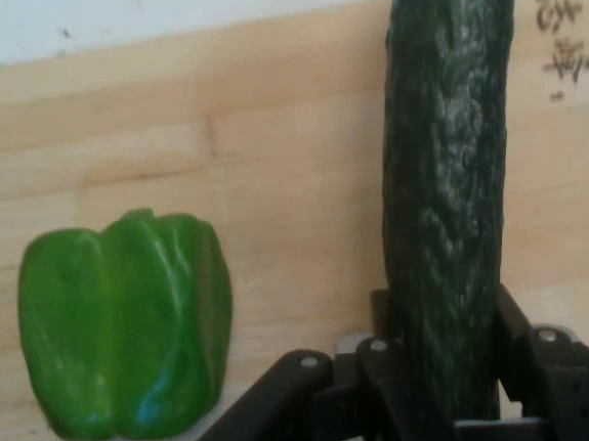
Operator: If the green pepper located at <126, 305> were pushed toward the left edge of the photo, would it get horizontally farther from the cucumber?
Robot: yes
Operator: If this photo were mirrored left to right, would the green pepper located at <126, 305> end up on the left half?
Robot: no
Operator: Ranking the objects by how close they appear to the image's bottom edge, closest first, does the cucumber rank above the green pepper located at <126, 305>?
Robot: no
Operator: For a narrow frame that holds only half the photo, right or left, which half should go in so the cucumber is excluded?
Robot: left
